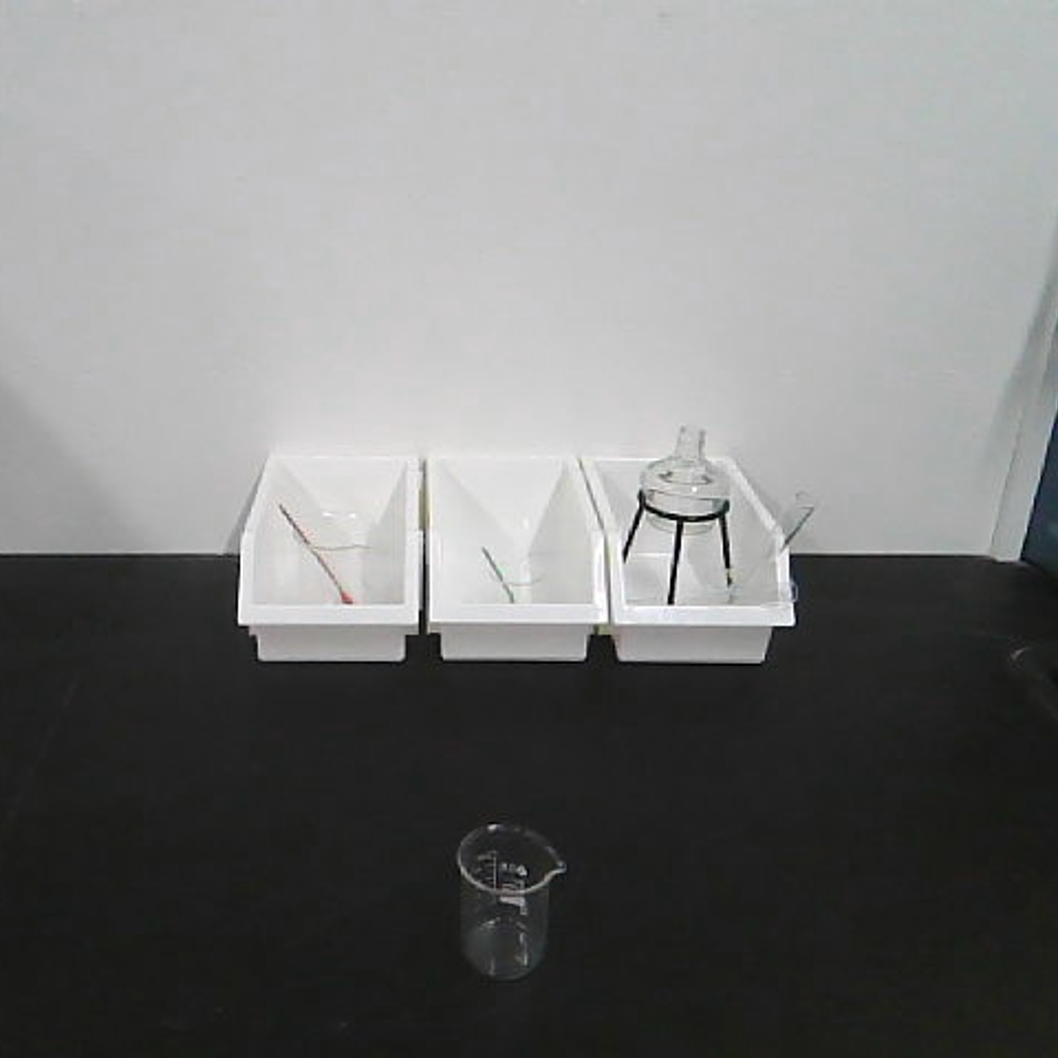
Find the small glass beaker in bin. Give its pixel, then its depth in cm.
(340, 532), 111.4 cm
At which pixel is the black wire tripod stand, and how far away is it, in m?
(719, 514), 1.045 m
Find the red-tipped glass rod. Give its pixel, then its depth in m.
(342, 591), 1.063 m
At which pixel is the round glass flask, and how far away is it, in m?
(686, 494), 0.967 m
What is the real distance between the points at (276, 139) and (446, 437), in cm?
32.6
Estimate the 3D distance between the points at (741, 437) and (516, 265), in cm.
29.0
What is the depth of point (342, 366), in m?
1.071
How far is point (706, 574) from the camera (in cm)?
110.6
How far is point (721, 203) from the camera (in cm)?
101.3
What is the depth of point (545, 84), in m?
0.967
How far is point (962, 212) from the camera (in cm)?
101.6
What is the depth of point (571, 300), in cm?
104.1
